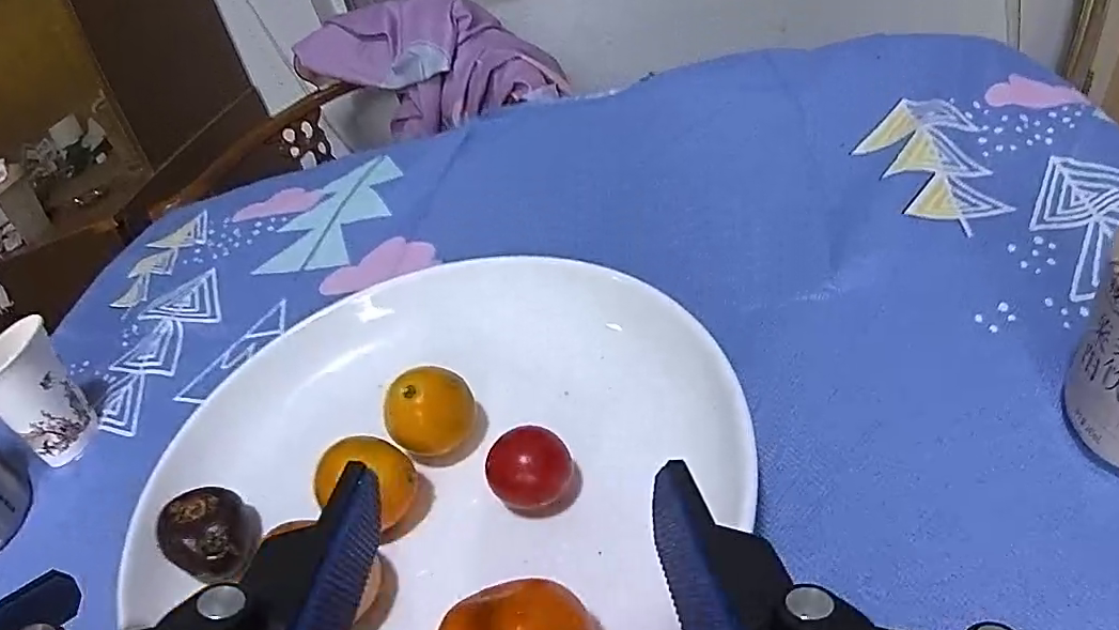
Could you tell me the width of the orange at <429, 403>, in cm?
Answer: Approximately 3.6 centimeters.
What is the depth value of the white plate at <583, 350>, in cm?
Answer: Roughly 28.3 centimeters.
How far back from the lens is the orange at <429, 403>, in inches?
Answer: Looks like 9.9 inches.
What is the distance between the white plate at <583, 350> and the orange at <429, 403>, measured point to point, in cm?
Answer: Just about 7.2 centimeters.
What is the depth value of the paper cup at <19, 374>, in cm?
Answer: Its depth is about 31.7 centimeters.
